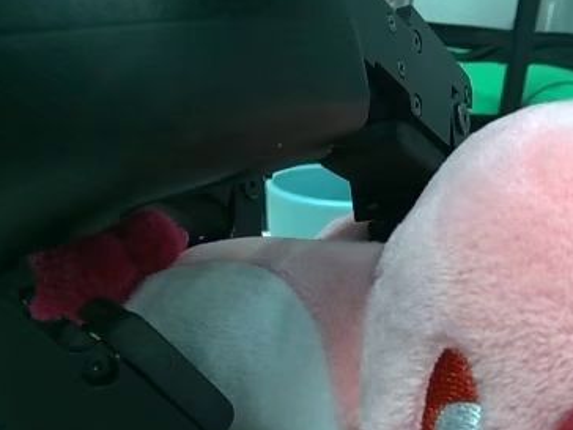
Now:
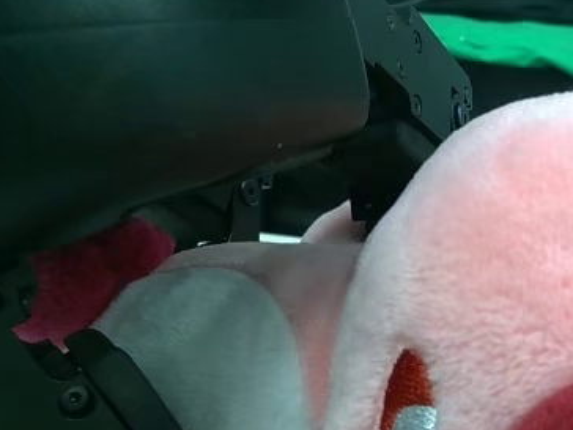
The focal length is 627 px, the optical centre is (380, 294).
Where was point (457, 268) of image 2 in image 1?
moved
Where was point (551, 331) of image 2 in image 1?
moved
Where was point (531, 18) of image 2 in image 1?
out of view
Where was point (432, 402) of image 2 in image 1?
moved
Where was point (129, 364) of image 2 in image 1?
on the gripper
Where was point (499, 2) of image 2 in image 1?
out of view
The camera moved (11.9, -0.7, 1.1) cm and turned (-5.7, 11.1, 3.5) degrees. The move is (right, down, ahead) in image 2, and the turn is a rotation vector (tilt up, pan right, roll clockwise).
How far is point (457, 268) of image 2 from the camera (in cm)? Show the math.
In image 1: it moved, so can't triangulate
Estimated depth ≈ 7.0 cm
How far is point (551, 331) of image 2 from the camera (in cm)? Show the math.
In image 1: it moved, so can't triangulate
Estimated depth ≈ 6.4 cm
